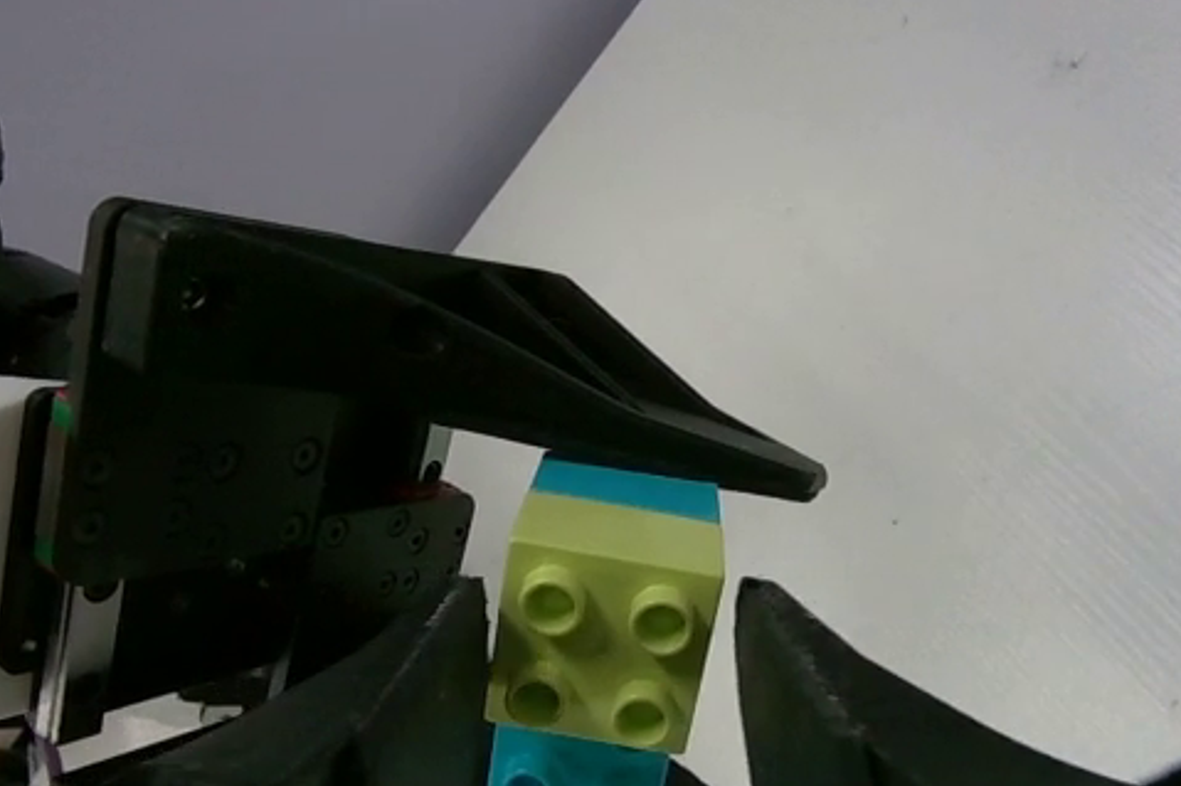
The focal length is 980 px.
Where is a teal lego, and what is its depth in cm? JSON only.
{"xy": [622, 494], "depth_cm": 16.2}
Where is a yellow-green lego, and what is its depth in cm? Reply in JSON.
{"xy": [605, 627], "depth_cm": 14.4}
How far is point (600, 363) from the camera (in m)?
0.20
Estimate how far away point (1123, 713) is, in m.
0.33
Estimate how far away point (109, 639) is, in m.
0.17
